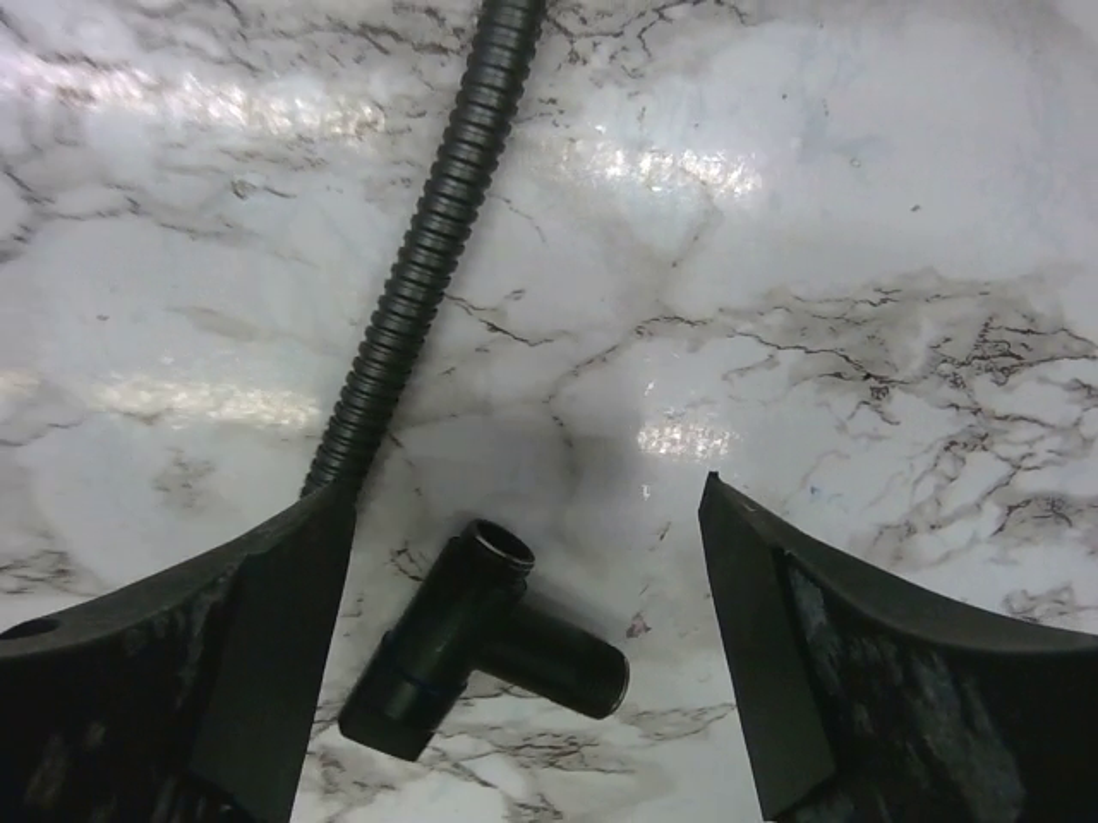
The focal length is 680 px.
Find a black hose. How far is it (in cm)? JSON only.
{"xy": [505, 42], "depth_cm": 14.1}
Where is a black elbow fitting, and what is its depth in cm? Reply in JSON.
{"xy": [467, 621], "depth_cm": 16.5}
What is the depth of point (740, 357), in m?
0.18
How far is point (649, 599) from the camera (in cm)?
19.7
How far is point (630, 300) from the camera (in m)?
0.17
